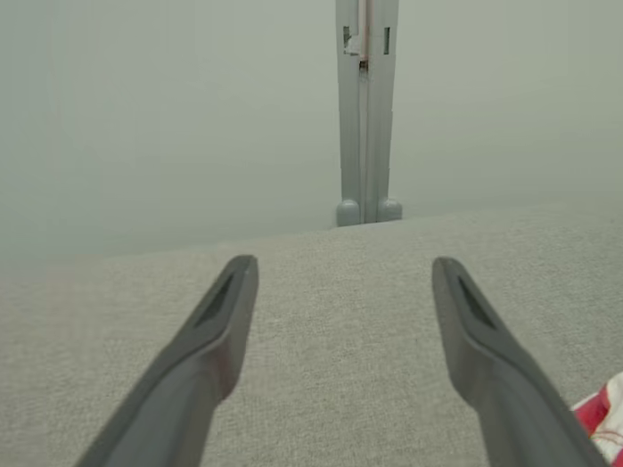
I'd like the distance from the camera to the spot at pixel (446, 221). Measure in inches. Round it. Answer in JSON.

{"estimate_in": 16}

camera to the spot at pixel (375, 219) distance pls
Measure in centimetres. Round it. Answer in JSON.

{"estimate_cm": 73}

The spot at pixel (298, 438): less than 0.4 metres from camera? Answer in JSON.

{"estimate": true}

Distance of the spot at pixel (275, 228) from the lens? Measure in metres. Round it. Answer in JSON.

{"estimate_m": 0.73}

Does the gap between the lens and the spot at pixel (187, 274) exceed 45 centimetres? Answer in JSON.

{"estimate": false}

